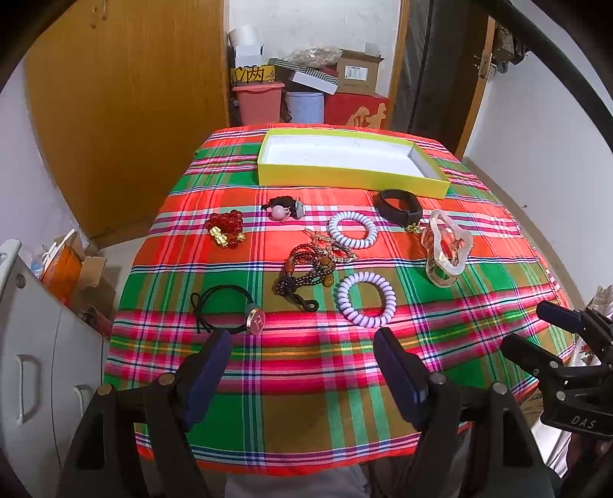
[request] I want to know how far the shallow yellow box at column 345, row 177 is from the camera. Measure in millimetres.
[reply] 291 millimetres
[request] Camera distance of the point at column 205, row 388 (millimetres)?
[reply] 73 millimetres
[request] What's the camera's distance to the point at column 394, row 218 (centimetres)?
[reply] 25.9 centimetres
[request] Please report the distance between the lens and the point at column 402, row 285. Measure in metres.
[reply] 0.208 metres
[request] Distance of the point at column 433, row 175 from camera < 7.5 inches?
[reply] no
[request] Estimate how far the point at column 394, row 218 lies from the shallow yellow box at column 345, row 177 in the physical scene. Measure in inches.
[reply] 3.4 inches
